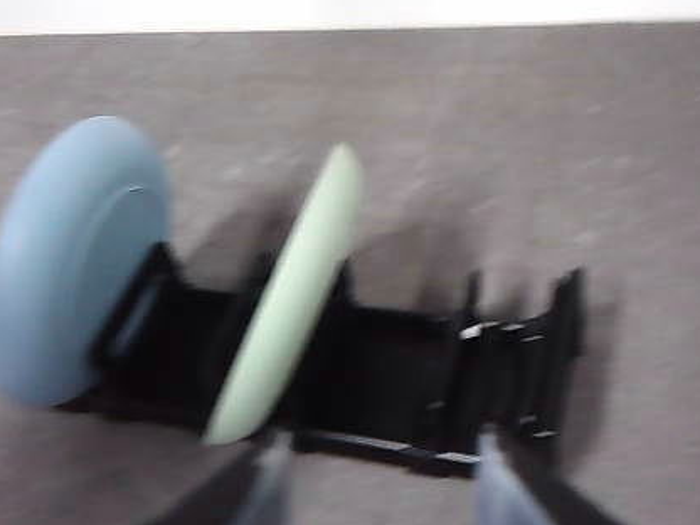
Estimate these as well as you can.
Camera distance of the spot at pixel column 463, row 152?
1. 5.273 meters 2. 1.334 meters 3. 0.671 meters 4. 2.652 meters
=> 3
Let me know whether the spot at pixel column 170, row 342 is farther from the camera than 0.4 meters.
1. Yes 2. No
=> 1
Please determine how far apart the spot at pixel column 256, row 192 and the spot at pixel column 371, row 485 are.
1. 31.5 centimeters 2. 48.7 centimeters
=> 1
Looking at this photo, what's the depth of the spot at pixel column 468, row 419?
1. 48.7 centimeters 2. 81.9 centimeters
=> 1
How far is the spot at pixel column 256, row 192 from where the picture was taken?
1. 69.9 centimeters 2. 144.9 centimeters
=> 1
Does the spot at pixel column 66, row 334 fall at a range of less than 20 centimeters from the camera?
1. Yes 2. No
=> 2
